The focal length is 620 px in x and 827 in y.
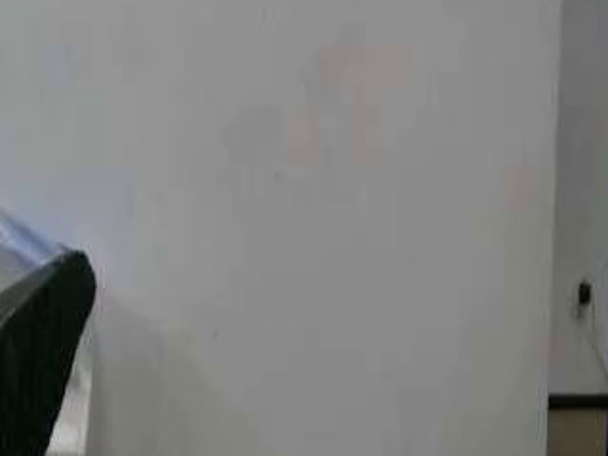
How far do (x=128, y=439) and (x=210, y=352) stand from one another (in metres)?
0.07

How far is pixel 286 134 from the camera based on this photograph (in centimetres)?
45.9

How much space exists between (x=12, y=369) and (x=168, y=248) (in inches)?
14.07

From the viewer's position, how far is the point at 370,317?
1.544ft

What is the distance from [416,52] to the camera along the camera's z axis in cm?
47.9

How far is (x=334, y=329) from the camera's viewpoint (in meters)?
0.47

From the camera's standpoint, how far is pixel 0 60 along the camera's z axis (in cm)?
42.1

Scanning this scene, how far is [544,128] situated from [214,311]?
0.28 m

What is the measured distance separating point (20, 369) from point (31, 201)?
1.197ft

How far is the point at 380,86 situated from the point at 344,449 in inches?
8.13

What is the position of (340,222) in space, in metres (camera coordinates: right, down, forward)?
(0.027, -0.003, 0.466)

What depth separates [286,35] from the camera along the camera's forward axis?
0.46m

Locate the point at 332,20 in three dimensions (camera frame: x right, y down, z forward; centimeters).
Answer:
(2.1, -11.5, 46.6)

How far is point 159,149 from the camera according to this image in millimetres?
441

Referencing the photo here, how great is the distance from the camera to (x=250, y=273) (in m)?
0.45

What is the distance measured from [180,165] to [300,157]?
8.8 centimetres

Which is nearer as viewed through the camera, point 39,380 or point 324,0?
point 39,380

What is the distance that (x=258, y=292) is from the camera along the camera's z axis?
0.45 metres

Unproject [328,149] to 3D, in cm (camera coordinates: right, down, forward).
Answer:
(1.8, -4.3, 46.5)

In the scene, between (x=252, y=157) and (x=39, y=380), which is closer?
(x=39, y=380)
